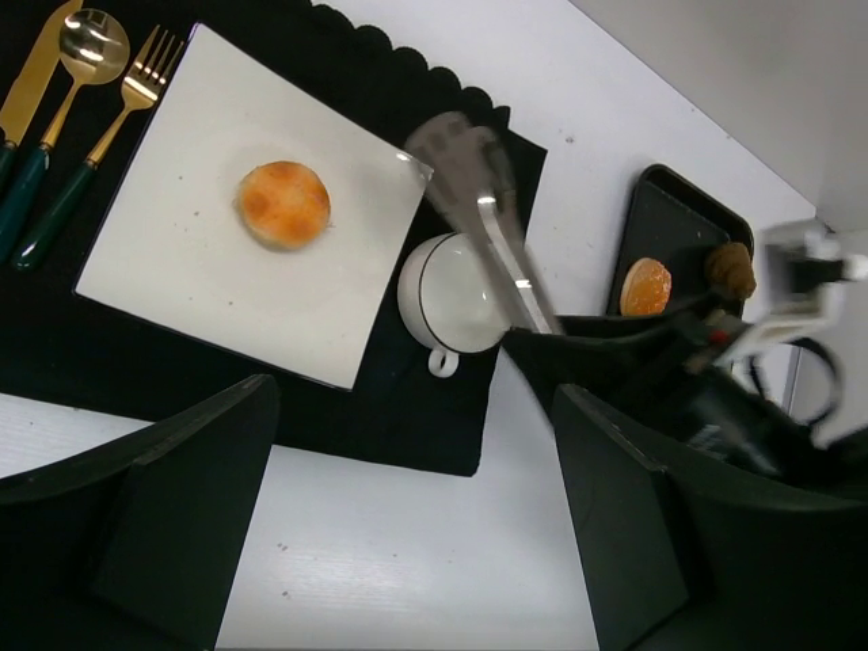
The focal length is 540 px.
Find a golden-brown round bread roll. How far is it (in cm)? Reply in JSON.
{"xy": [285, 204], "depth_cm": 38.9}
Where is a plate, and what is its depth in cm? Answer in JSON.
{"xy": [176, 261], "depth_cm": 38.4}
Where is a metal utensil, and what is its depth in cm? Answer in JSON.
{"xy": [149, 73], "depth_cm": 37.5}
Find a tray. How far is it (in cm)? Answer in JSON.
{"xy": [676, 224], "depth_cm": 67.8}
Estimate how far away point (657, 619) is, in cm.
8.5
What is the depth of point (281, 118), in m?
0.420
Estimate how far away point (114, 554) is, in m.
0.071
